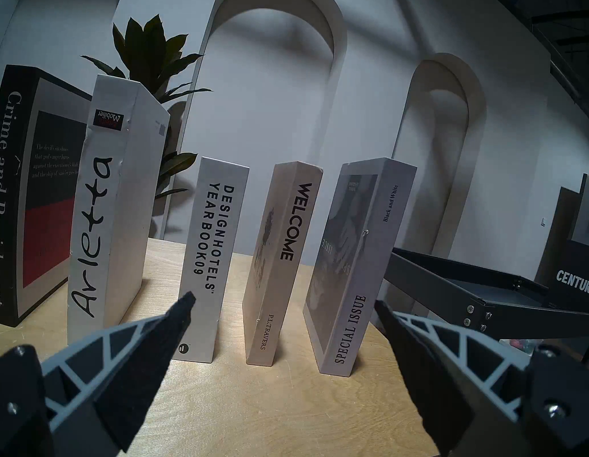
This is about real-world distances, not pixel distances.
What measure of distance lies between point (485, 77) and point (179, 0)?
2.181m

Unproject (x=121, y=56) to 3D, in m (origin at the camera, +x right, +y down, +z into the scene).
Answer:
(-0.724, -0.731, 1.038)

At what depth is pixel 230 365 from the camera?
30.6cm

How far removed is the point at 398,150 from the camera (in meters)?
2.042

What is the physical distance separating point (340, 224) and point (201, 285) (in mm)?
212

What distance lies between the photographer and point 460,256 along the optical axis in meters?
2.175

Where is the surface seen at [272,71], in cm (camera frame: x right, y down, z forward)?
(-13.3, -97.3, 166.9)

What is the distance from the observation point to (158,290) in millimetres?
431

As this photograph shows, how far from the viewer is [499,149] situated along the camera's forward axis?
6.866 ft

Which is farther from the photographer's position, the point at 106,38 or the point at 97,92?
the point at 106,38

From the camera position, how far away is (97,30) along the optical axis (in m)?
1.309

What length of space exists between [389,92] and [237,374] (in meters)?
1.876

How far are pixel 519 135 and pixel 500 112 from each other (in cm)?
32.4

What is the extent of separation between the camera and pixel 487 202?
215.4cm

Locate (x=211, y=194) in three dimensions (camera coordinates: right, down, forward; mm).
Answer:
(-79, -33, 264)

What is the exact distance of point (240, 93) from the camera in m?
1.645

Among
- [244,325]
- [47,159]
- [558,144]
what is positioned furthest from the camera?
[558,144]

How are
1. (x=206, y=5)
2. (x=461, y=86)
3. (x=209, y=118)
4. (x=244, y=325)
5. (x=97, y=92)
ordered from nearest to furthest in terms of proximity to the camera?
(x=97, y=92), (x=244, y=325), (x=206, y=5), (x=209, y=118), (x=461, y=86)

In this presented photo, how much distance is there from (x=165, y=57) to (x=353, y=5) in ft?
3.883

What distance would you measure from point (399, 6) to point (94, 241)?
7.189 ft

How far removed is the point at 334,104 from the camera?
163.0 cm

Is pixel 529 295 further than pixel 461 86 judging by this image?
No

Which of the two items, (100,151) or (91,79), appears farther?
(91,79)
